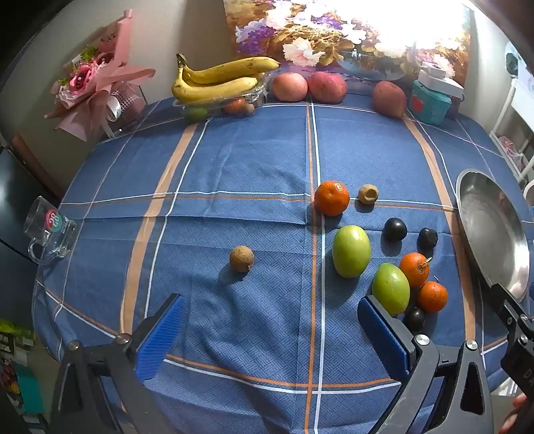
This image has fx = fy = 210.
What gripper opening do I need for the rough brown round fruit at 242,256? Answer: The span of the rough brown round fruit at 242,256 from edge to edge is 0.024 m.
What's the z-distance of the rough brown round fruit at 242,256 from the camera? Answer: In this image, the depth of the rough brown round fruit at 242,256 is roughly 0.192 m.
Which is nearer to the camera, would you say: the green fruit at 351,247 or the small orange fruit at 332,198? Answer: Comparing the green fruit at 351,247 and the small orange fruit at 332,198, the smaller distance from the camera belongs to the green fruit.
